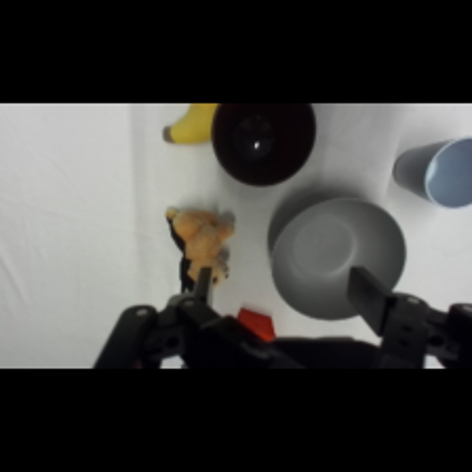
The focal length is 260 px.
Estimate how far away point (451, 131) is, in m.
0.349
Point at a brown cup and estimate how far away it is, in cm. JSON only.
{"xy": [264, 142], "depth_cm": 35.1}
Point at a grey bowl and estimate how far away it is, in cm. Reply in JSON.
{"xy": [336, 256], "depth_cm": 39.9}
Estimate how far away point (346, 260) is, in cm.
40.0
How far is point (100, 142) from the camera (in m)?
0.360
